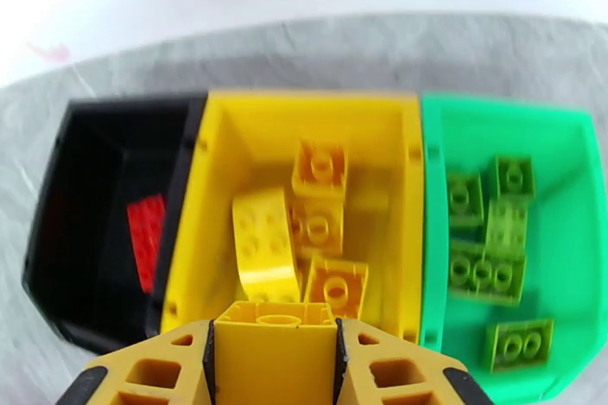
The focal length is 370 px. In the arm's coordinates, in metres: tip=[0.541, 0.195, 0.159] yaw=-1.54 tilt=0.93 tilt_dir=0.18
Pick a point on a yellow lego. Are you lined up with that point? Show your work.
Yellow lego: pixel (275, 344)
Going straight down, the gripper lands at: (280, 337)
Offset right in the image: about 0.002 m
Offset up in the image: about -0.001 m
Image right, in the arm's axes = (cos(yaw), sin(yaw)) = (cos(-1.54), sin(-1.54)) = (0.031, -1.000)
Image up, in the arm's axes = (-sin(yaw), cos(yaw)) = (1.000, 0.031)
Move = offset right * image right + offset up * image up = 0.002 * (0.031, -1.000) + (-0.001) * (1.000, 0.031) = (-0.001, -0.002) m
Target = tip + move = (0.541, 0.195) + (-0.001, -0.002) = (0.540, 0.193) m
Length of the move = sqrt((-0.001)^2 + (-0.002)^2) = 0.002 m
Lined up (within 0.02 m)? 0.002 < 0.02, so yes
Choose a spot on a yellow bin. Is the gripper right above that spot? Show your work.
Yellow bin: pixel (262, 128)
Going straight down, the gripper lands at: (280, 337)
Offset right in the image: about -0.025 m
Offset up in the image: about 0.116 m
Image right, in the arm's axes = (cos(yaw), sin(yaw)) = (cos(-1.54), sin(-1.54)) = (0.031, -1.000)
Image up, in the arm's axes = (-sin(yaw), cos(yaw)) = (1.000, 0.031)
Move = offset right * image right + offset up * image up = -0.025 * (0.031, -1.000) + 0.116 * (1.000, 0.031) = (0.115, 0.029) m
Target = tip + move = (0.541, 0.195) + (0.115, 0.029) = (0.656, 0.224) m
Length of the move = sqrt(0.115^2 + 0.029^2) = 0.119 m
Lined up (within 0.02 m)? 0.119 >= 0.02, so no
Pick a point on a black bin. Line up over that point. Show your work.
Black bin: pixel (85, 193)
Going straight down, the gripper lands at: (280, 337)
Offset right in the image: about -0.171 m
Offset up in the image: about 0.089 m
Image right, in the arm's axes = (cos(yaw), sin(yaw)) = (cos(-1.54), sin(-1.54)) = (0.031, -1.000)
Image up, in the arm's axes = (-sin(yaw), cos(yaw)) = (1.000, 0.031)
Move = offset right * image right + offset up * image up = -0.171 * (0.031, -1.000) + 0.089 * (1.000, 0.031) = (0.084, 0.174) m
Target = tip + move = (0.541, 0.195) + (0.084, 0.174) = (0.625, 0.369) m
Length of the move = sqrt(0.084^2 + 0.174^2) = 0.193 m
Lined up already (within 0.02 m)? 0.193 >= 0.02, so no
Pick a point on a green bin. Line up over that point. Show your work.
Green bin: pixel (522, 132)
Going straight down, the gripper lands at: (280, 337)
Offset right in the image: about 0.133 m
Offset up in the image: about 0.093 m
Image right, in the arm's axes = (cos(yaw), sin(yaw)) = (cos(-1.54), sin(-1.54)) = (0.031, -1.000)
Image up, in the arm's axes = (-sin(yaw), cos(yaw)) = (1.000, 0.031)
Move = offset right * image right + offset up * image up = 0.133 * (0.031, -1.000) + 0.093 * (1.000, 0.031) = (0.097, -0.130) m
Target = tip + move = (0.541, 0.195) + (0.097, -0.130) = (0.638, 0.065) m
Length of the move = sqrt(0.097^2 + (-0.130)^2) = 0.162 m
Lined up already (within 0.02 m)? 0.162 >= 0.02, so no
